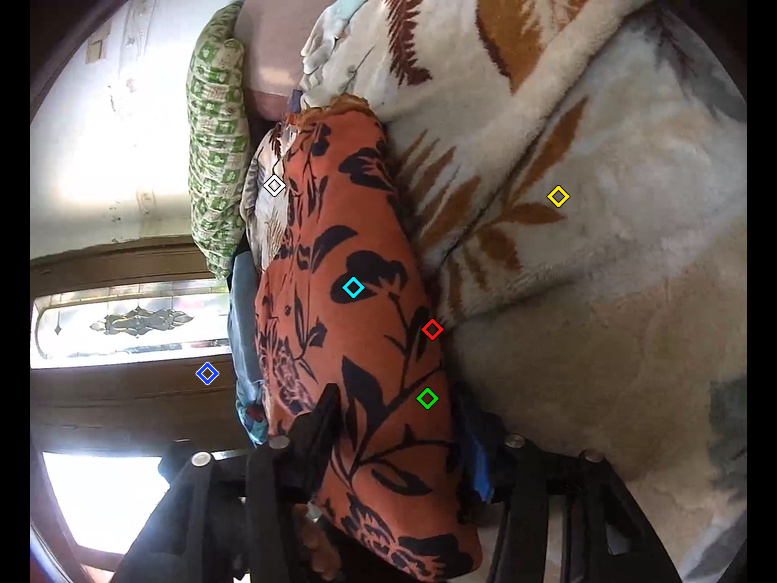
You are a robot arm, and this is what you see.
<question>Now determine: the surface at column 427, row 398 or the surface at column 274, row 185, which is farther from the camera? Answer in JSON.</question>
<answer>{"estimate": "surface at column 274, row 185"}</answer>
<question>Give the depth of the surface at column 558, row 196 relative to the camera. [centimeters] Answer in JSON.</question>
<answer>{"estimate_cm": 7.5}</answer>
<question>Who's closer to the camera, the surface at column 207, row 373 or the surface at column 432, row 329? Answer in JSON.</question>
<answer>{"estimate": "surface at column 432, row 329"}</answer>
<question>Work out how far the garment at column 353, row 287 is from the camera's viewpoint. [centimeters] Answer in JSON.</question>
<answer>{"estimate_cm": 11.3}</answer>
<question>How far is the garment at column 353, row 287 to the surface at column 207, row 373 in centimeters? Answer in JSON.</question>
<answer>{"estimate_cm": 119.3}</answer>
